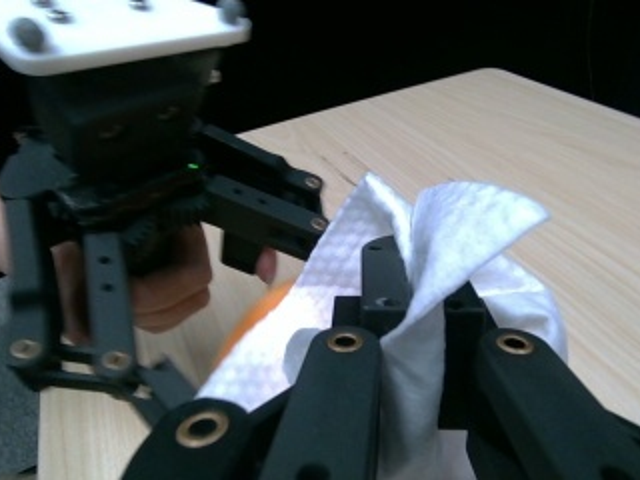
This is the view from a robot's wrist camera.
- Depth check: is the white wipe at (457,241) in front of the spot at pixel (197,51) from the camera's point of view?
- yes
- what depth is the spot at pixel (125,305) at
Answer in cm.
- 13.5 centimetres
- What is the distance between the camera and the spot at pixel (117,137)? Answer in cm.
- 13.3 centimetres
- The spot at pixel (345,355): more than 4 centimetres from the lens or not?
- yes
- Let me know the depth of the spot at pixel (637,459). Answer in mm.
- 43 millimetres
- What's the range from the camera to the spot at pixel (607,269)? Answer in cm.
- 28.6 centimetres
